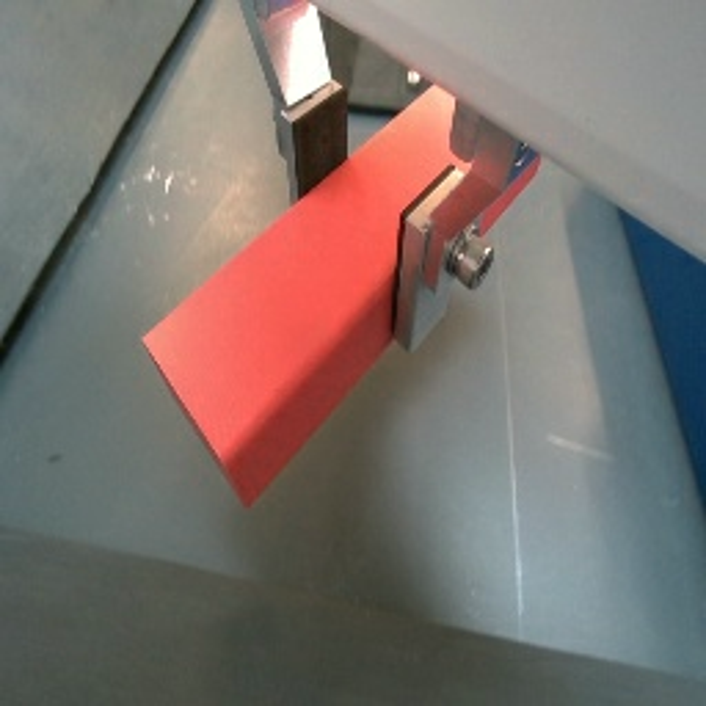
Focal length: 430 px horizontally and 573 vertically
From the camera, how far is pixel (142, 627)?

approximately 131 millimetres

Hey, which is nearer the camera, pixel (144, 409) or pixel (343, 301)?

pixel (343, 301)

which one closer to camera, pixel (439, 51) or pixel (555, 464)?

pixel (439, 51)

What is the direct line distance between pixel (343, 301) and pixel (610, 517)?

approximately 139 millimetres

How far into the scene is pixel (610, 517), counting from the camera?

approximately 179 millimetres

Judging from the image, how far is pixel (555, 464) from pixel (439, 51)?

approximately 158 millimetres

